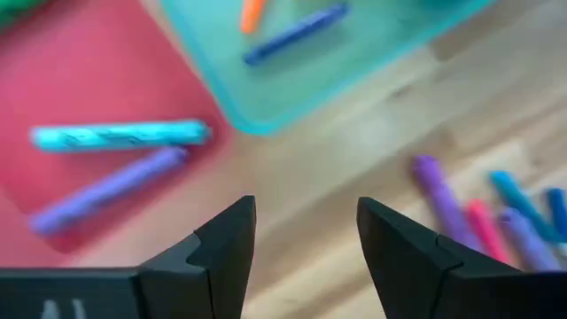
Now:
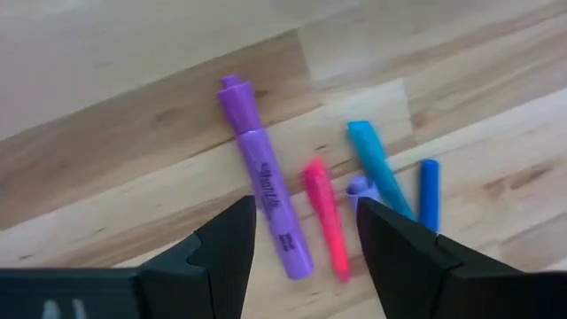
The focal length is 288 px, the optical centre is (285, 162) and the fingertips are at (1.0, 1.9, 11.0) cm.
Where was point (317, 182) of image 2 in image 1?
[481, 215]
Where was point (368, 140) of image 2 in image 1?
[505, 182]
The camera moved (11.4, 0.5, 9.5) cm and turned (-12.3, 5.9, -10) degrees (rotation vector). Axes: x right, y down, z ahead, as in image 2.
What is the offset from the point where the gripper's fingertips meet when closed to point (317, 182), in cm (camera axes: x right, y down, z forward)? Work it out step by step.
Match in image 1: (481, 215)
Lens distortion: small
With the camera's turn undone = (481, 215) rotated by (12.3, -5.9, 10) degrees = (430, 179)
Shift in x = 430 − 317 = 113 px
Pixels from centre = 430 − 285 = 145 px
Depth = (focal length × move right − pixels from centre × move ahead) ÷ shift = (288 × 11.4 − 145 × 9.5) ÷ 113 = (3283.2 − 1377.5) ÷ 113 = 1905.7 ÷ 113 = 16.9 cm
Right of the camera = (x − centre x) × depth ÷ focal length = (317 − 285) × 16.9 ÷ 288 = 1.9 cm
Down from the camera = (y − centre y) × depth ÷ focal length = (182 − 162) × 16.9 ÷ 288 = 1.2 cm
From the fingertips = (right, down, depth) − fingertips = (1.9, 1.2, 16.9) − (1.0, 1.9, 11.0) = (0.9, -0.7, 5.9) cm
Between the fingers? no
